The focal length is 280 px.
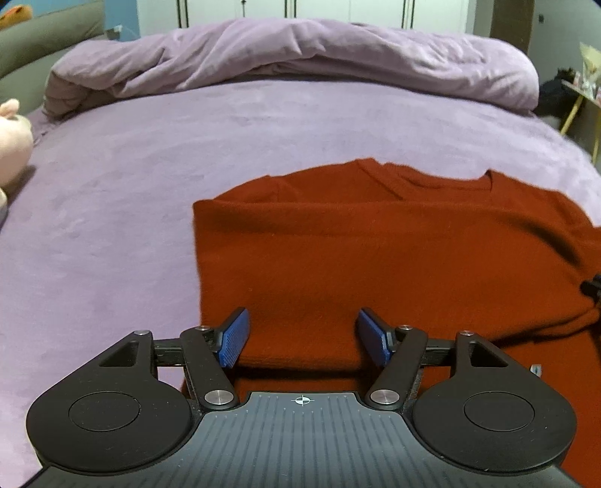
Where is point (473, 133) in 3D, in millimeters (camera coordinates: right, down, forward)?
(303, -200, 392)

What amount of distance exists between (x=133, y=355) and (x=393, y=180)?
25.1 cm

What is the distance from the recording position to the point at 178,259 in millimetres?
204

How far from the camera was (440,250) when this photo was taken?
182 mm

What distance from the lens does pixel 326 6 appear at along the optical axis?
52.27 inches

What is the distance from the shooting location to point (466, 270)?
167 millimetres

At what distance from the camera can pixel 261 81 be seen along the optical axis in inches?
23.13

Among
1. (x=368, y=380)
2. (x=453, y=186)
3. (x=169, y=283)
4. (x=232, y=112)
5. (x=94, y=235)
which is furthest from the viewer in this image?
(x=232, y=112)

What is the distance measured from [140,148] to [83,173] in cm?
9.9

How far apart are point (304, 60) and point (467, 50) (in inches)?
19.64

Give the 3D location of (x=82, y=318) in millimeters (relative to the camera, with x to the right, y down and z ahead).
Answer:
(-166, 54, 162)

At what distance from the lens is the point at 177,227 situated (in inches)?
9.07

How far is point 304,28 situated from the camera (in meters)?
0.529

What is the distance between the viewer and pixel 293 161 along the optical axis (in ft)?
0.994

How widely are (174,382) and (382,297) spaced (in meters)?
0.130

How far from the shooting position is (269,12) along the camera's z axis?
138.0 centimetres

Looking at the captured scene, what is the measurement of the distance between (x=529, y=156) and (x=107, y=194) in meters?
0.644

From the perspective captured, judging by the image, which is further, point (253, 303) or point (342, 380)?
point (253, 303)

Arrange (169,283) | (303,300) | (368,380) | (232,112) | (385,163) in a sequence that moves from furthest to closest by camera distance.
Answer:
(232,112)
(385,163)
(169,283)
(303,300)
(368,380)

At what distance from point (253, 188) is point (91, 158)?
1.093 feet

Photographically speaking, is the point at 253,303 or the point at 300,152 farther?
the point at 300,152

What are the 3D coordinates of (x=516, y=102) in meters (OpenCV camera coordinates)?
(0.617, -0.415, 0.539)

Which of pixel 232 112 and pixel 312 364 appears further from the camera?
pixel 232 112
